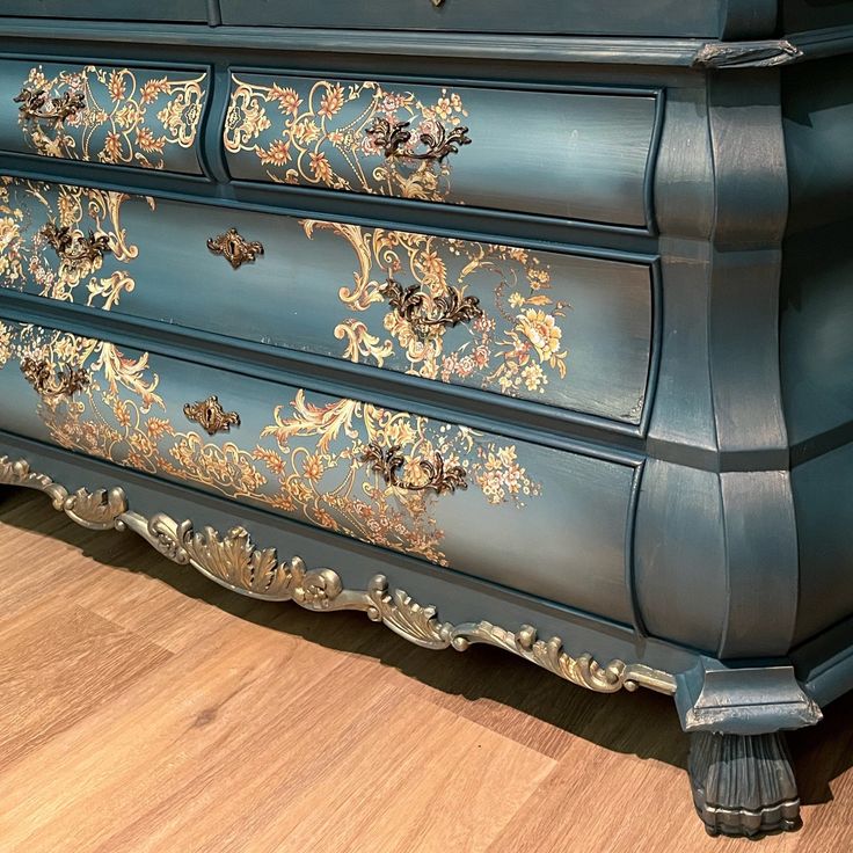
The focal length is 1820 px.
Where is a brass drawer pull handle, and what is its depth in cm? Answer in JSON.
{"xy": [428, 466], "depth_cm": 205.5}
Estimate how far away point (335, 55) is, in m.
2.00
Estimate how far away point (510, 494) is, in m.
2.00
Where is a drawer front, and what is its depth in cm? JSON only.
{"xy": [446, 143], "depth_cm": 192.7}
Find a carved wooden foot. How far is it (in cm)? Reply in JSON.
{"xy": [743, 784], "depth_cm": 195.7}
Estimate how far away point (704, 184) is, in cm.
177.5
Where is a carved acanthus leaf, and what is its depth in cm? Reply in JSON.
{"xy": [96, 508], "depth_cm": 247.4}
